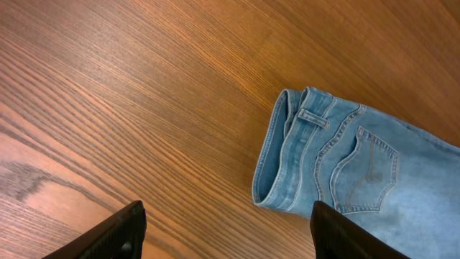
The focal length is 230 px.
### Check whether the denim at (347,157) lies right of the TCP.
yes

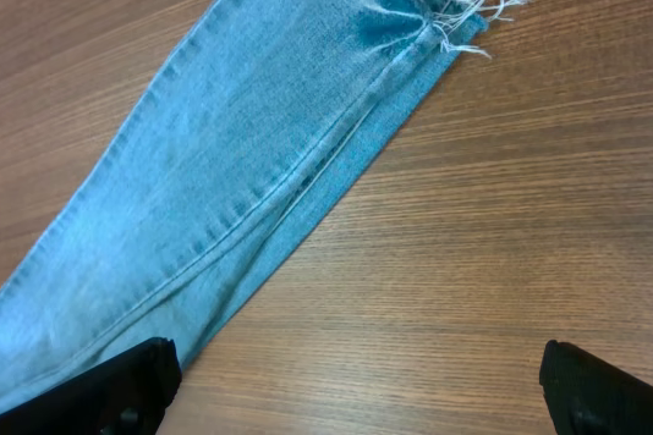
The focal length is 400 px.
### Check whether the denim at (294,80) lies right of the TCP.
no

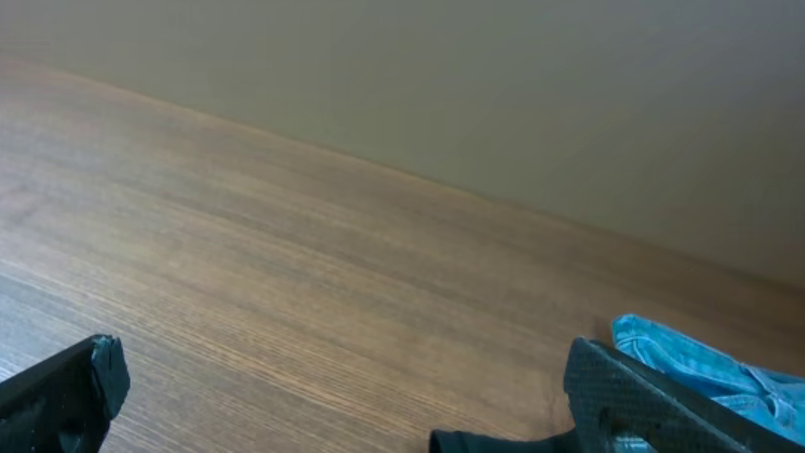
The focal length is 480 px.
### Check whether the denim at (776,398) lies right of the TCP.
yes

